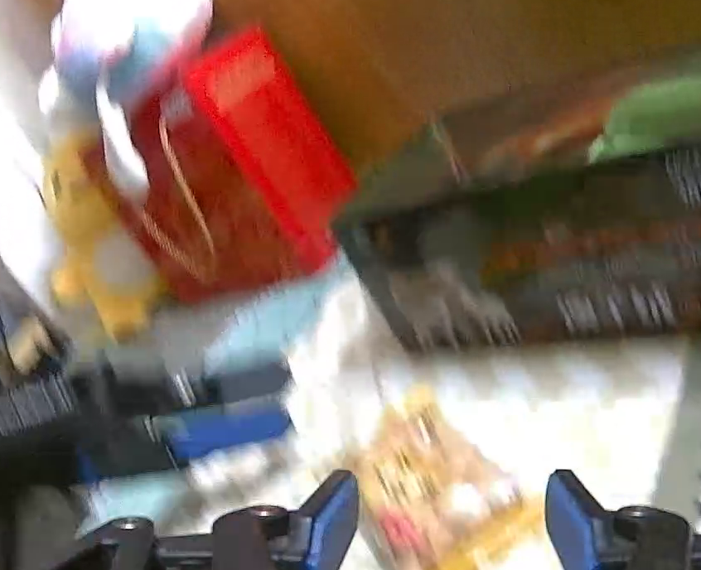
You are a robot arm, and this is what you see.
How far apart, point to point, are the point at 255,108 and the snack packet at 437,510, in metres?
about 0.360 metres
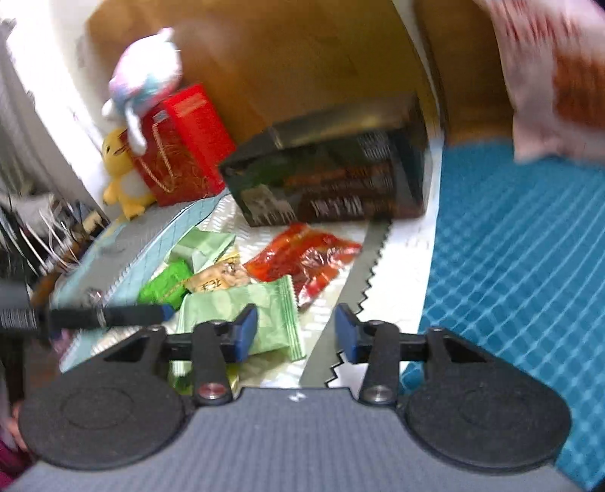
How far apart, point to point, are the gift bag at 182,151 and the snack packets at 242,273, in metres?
about 0.304 metres
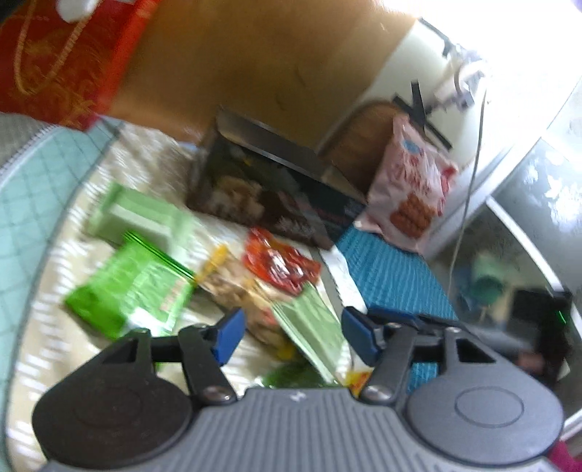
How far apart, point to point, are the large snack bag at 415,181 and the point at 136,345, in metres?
about 0.506 metres
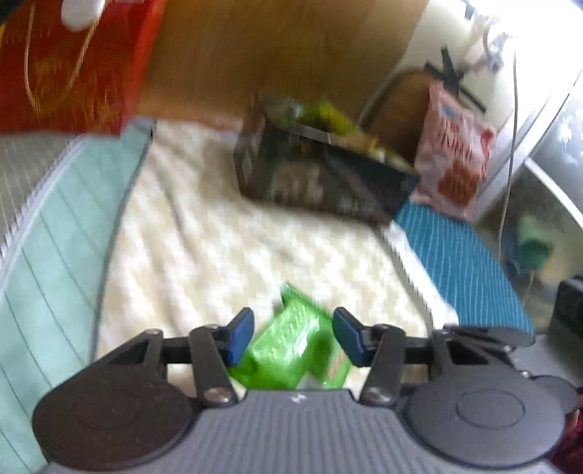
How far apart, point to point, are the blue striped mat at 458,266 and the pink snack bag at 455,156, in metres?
about 0.210 metres
